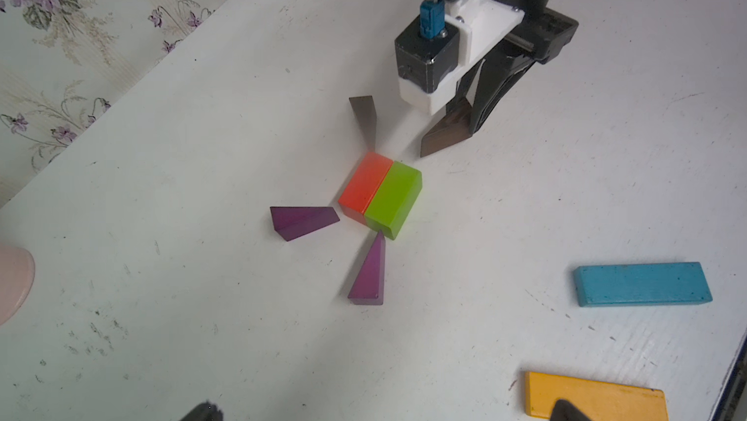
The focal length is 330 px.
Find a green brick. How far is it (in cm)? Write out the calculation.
Location: (388, 211)
Opposite edges: (377, 229), (410, 167)
Span in pixels = sqrt((410 - 377)**2 + (229 - 167)**2) = 70 px
Physical span ~ 6.3 cm
Depth = focal length * physical span / span in pixels = 330 * 6.3 / 70 = 29.7 cm
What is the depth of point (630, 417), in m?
0.231
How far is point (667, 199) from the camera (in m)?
0.296
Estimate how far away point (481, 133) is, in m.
0.348
